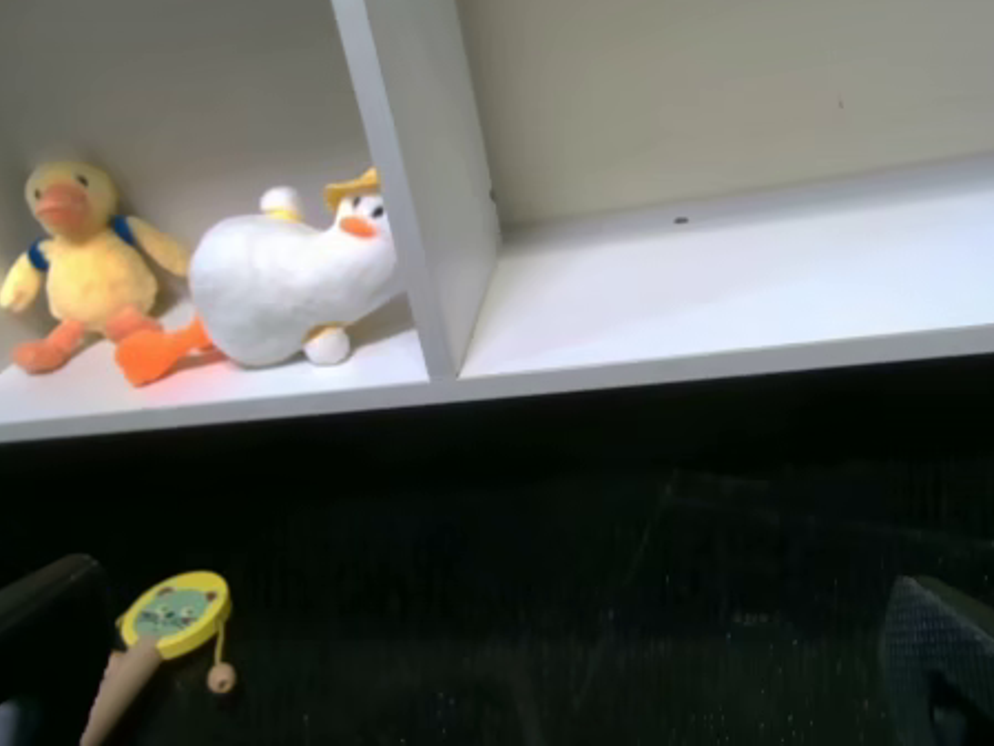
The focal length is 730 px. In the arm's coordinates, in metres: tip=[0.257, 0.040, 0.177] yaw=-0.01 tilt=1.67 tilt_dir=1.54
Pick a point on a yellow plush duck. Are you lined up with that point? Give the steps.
Yellow plush duck: pixel (74, 260)
Spot straight below the gripper: below the picture
Error right in the picture: about -0.259 m
Error up in the picture: about 0.308 m
Picture right, in the arm's axes = (cos(yaw), sin(yaw)) = (cos(-0.01), sin(-0.01)) = (1.000, -0.010)
Picture up, in the arm's axes = (-sin(yaw), cos(yaw)) = (0.010, 1.000)
Move = error right * picture right + error up * picture up = -0.259 * (1.000, -0.010) + 0.308 * (0.010, 1.000) = (-0.256, 0.311) m
New position = tip + move = (0.257, 0.040) + (-0.256, 0.311) = (0.001, 0.351) m
Length of the move = sqrt((-0.256)^2 + 0.311^2) = 0.403 m
Lined up (within 0.02 m)? 0.403 >= 0.02, so no
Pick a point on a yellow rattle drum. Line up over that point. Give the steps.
Yellow rattle drum: pixel (162, 627)
Spot straight below the gripper: below the picture
Error right in the picture: about -0.183 m
Error up in the picture: about 0.142 m
Picture right, in the arm's axes = (cos(yaw), sin(yaw)) = (cos(-0.01), sin(-0.01)) = (1.000, -0.010)
Picture up, in the arm's axes = (-sin(yaw), cos(yaw)) = (0.010, 1.000)
Move = error right * picture right + error up * picture up = -0.183 * (1.000, -0.010) + 0.142 * (0.010, 1.000) = (-0.182, 0.144) m
New position = tip + move = (0.257, 0.040) + (-0.182, 0.144) = (0.075, 0.184) m
Length of the move = sqrt((-0.182)^2 + 0.144^2) = 0.232 m
Already lined up (within 0.02 m)? 0.232 >= 0.02, so no
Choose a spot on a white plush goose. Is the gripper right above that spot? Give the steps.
White plush goose: pixel (284, 282)
Spot straight below the gripper: below the picture
Error right in the picture: about -0.109 m
Error up in the picture: about 0.234 m
Picture right, in the arm's axes = (cos(yaw), sin(yaw)) = (cos(-0.01), sin(-0.01)) = (1.000, -0.010)
Picture up, in the arm's axes = (-sin(yaw), cos(yaw)) = (0.010, 1.000)
Move = error right * picture right + error up * picture up = -0.109 * (1.000, -0.010) + 0.234 * (0.010, 1.000) = (-0.107, 0.235) m
New position = tip + move = (0.257, 0.040) + (-0.107, 0.235) = (0.150, 0.275) m
Length of the move = sqrt((-0.107)^2 + 0.235^2) = 0.258 m
Lined up (within 0.02 m)? 0.258 >= 0.02, so no
